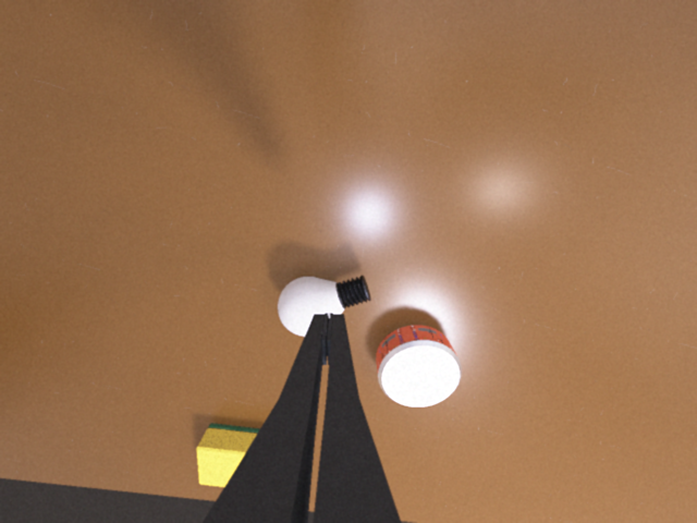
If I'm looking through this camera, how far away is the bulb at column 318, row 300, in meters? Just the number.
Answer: 0.229
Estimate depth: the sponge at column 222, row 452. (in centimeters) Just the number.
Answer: 31.4
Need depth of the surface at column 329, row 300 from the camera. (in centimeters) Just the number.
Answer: 23.2
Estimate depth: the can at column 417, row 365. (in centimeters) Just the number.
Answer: 26.4
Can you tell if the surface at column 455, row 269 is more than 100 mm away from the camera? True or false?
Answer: true
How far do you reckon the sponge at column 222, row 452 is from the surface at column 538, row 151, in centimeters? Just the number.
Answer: 45.4
